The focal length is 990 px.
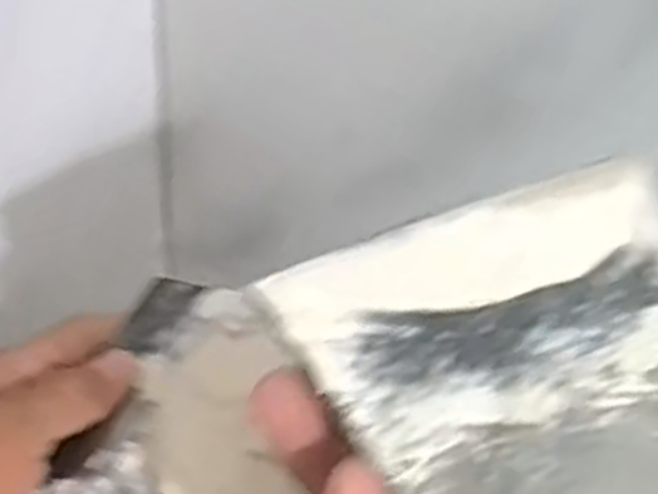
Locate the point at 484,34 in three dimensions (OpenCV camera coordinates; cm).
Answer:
(5.4, -7.4, 34.4)

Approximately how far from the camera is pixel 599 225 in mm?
234

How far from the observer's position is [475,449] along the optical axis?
21.3 cm

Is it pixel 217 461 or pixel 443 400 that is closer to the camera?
pixel 443 400

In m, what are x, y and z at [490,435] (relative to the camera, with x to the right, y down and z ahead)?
(0.035, 0.041, 0.215)

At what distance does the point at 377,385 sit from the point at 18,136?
0.218 metres

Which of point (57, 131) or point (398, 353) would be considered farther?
point (57, 131)

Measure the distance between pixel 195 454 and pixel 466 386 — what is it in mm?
138

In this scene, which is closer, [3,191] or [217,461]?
[217,461]

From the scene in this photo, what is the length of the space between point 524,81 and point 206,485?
0.176 metres

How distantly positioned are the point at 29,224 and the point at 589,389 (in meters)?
0.484

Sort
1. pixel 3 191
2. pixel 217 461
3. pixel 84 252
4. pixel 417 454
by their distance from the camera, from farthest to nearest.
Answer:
1. pixel 84 252
2. pixel 3 191
3. pixel 217 461
4. pixel 417 454

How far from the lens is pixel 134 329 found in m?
0.388

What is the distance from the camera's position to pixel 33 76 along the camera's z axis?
0.363 metres

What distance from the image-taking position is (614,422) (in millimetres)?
222

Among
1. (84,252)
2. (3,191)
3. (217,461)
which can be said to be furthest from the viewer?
(84,252)

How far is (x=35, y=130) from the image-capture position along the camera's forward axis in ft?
1.250

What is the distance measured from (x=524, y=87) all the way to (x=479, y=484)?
178 millimetres

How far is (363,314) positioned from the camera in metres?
0.216

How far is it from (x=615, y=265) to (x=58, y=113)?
0.242 meters

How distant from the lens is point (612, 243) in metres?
0.234

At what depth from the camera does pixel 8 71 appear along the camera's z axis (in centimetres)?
34.8

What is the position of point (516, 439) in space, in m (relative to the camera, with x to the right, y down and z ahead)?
(0.041, 0.042, 0.216)
